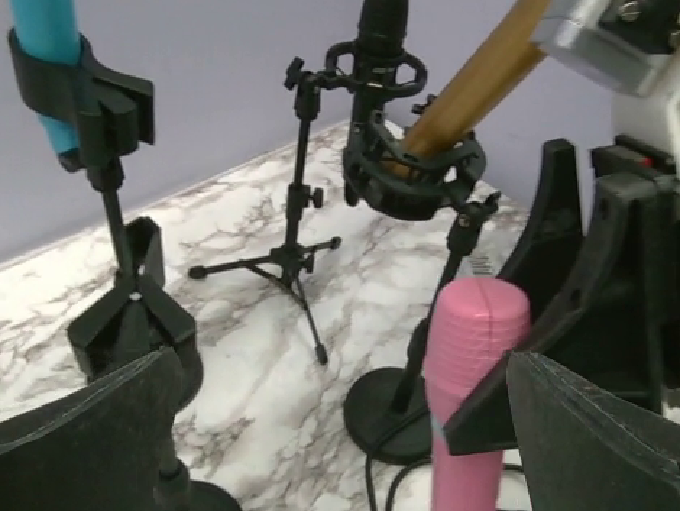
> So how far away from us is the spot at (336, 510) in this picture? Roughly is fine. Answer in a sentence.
The distance from the camera to the spot at (336, 510) is 50 cm.
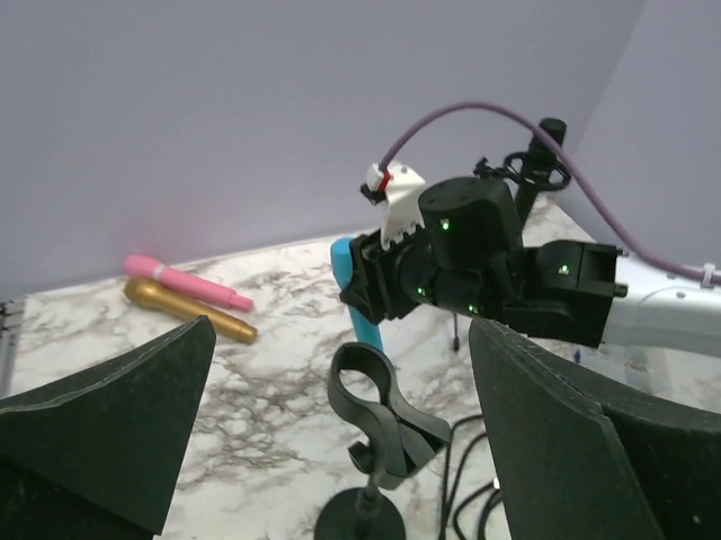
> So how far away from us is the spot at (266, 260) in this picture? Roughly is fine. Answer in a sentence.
The distance from the camera to the spot at (266, 260) is 84 cm.
